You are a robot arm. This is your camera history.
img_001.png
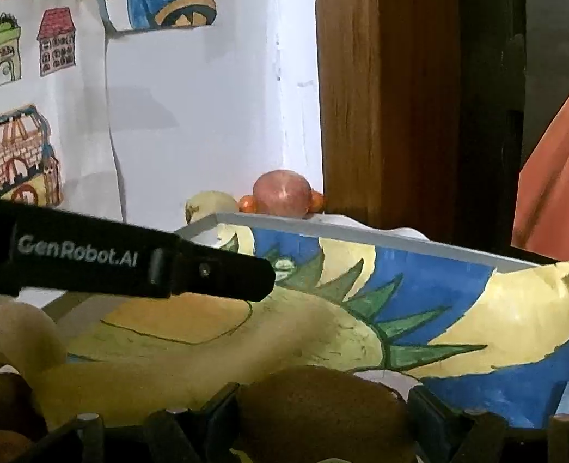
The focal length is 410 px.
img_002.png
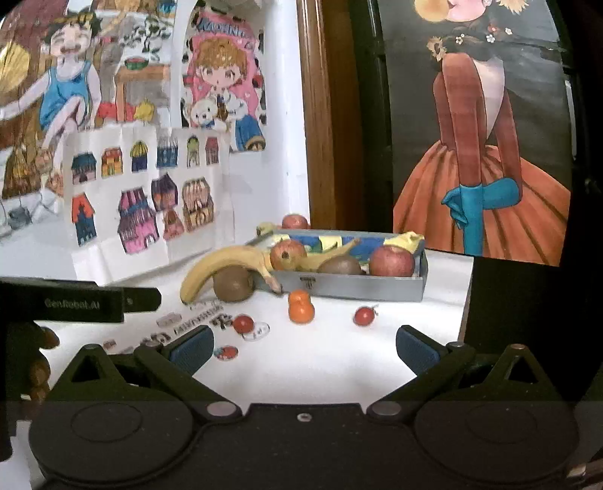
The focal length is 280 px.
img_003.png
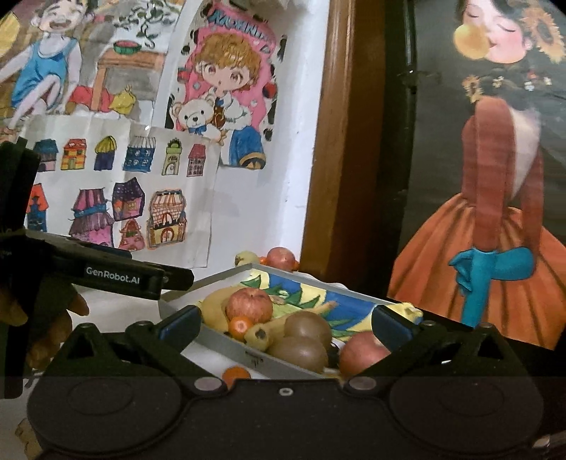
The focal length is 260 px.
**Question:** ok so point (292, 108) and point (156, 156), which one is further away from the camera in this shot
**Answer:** point (292, 108)

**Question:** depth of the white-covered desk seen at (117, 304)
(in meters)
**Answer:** around 0.365 meters

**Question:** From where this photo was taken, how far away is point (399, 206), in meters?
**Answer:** around 0.689 meters

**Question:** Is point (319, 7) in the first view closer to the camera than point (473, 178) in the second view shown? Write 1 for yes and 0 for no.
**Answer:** 1

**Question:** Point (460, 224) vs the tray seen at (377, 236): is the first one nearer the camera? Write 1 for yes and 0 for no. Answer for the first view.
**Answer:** 0

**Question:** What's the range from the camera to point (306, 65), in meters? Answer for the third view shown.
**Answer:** around 0.572 meters

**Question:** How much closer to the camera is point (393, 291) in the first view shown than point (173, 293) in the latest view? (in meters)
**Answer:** 0.080 meters

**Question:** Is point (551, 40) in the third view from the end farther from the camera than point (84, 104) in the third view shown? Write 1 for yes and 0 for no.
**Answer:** 1

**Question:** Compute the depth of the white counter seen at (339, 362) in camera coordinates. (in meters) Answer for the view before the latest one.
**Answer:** around 0.281 meters

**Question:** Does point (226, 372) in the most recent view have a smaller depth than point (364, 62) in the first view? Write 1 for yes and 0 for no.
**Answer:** 1

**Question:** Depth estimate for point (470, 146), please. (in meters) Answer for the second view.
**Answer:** around 0.672 meters

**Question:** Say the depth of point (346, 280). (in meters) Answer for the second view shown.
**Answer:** around 0.388 meters

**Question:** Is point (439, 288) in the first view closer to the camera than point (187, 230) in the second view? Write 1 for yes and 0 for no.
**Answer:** 1

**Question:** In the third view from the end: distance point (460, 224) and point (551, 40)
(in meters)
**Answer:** around 0.327 meters

